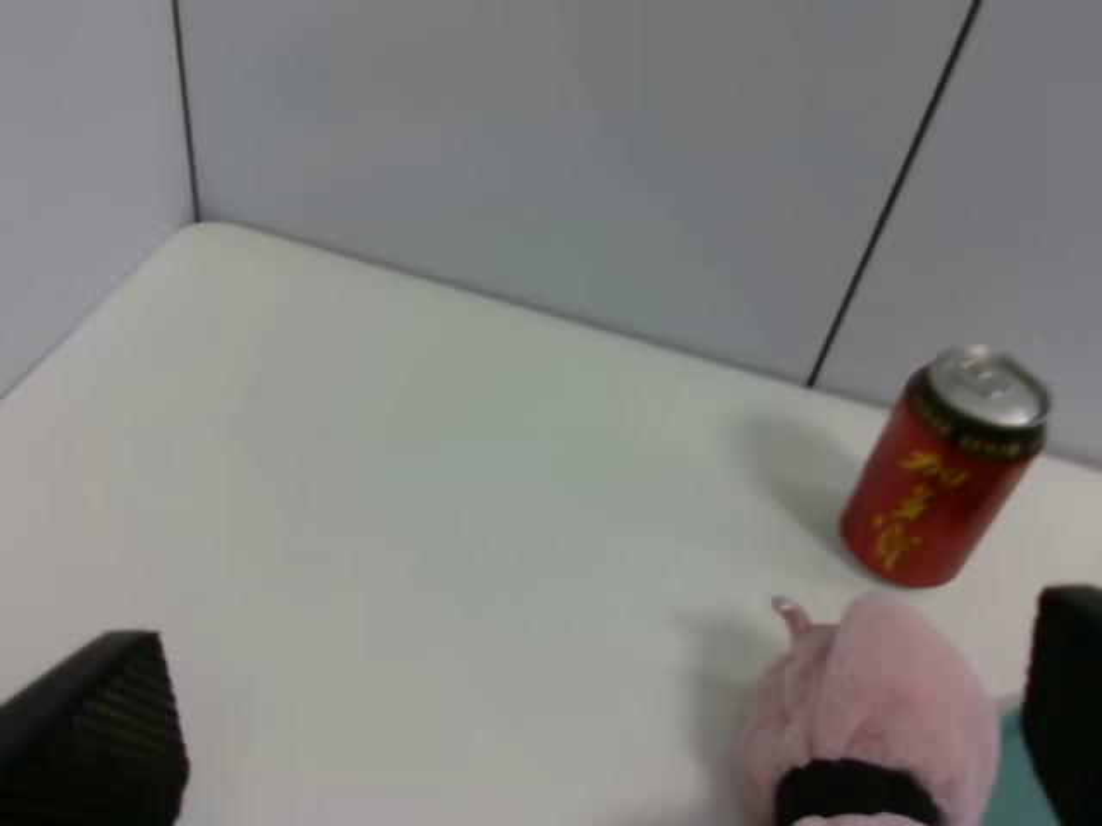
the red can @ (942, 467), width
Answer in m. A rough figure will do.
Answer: About 0.06 m.
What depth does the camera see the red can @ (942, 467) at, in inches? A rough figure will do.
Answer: About 19 in.
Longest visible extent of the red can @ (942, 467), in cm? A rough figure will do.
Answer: About 12 cm.
